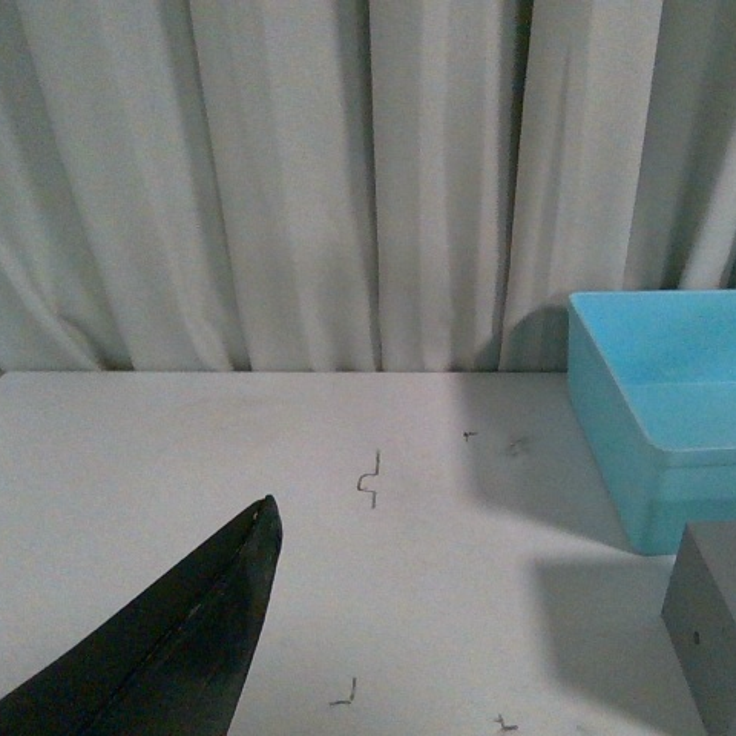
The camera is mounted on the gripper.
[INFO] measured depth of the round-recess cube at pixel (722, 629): 30.2 cm.
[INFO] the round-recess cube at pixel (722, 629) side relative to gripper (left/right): Right.
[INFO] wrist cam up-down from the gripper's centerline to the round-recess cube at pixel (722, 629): Down by 19.1 cm.
